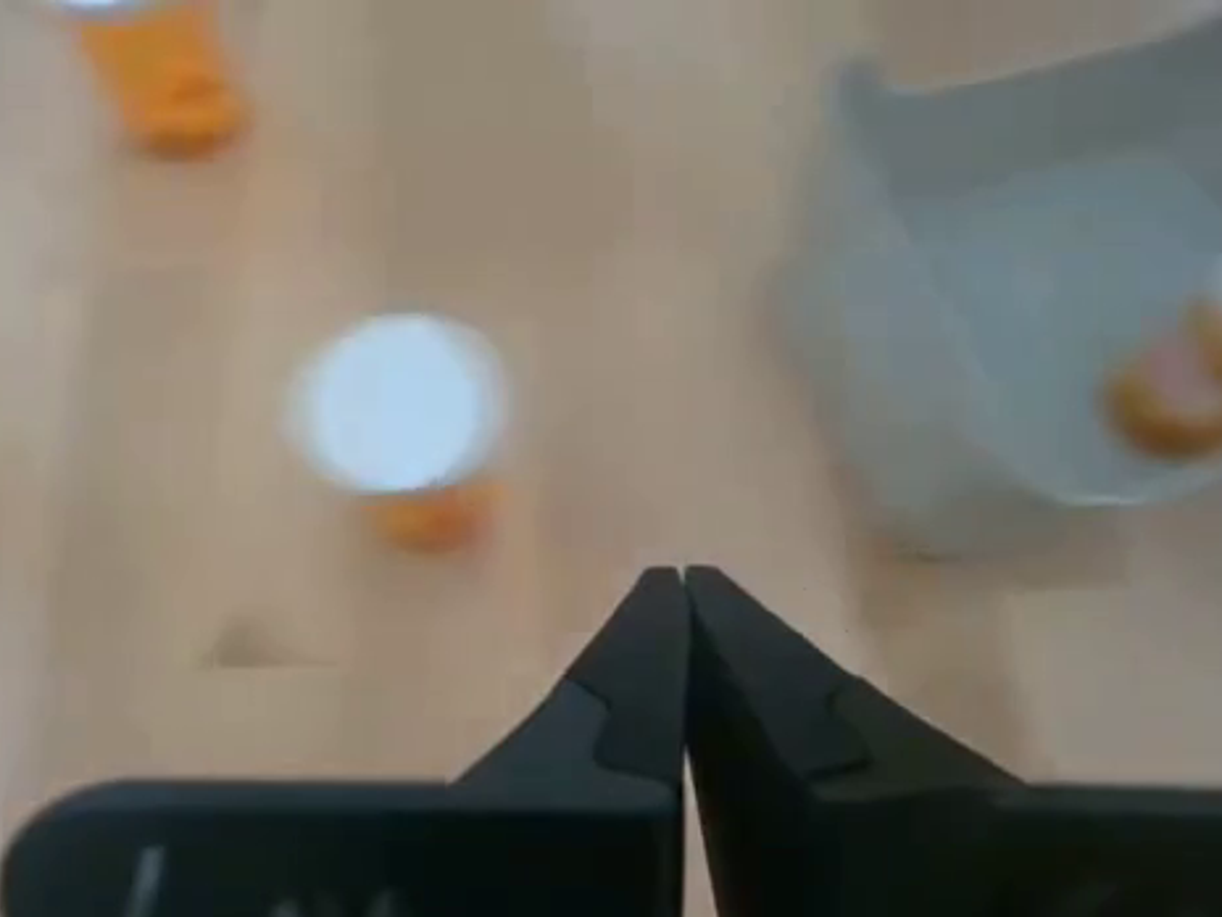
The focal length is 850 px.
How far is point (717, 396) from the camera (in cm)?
27.6
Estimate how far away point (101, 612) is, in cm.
23.8
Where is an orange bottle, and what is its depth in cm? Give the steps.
Pixel: (161, 40)
Endpoints: (104, 86), (219, 47)
Size in the image = sqrt((219 - 104)**2 + (86 - 47)**2) = 121 px
Actual size ~ 3.7 cm
Distance = focal length * actual size / size in the image = 850 * 3.7 / 121 = 26.0 cm
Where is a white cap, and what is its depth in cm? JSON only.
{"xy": [396, 396], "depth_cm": 20.0}
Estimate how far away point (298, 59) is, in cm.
30.9
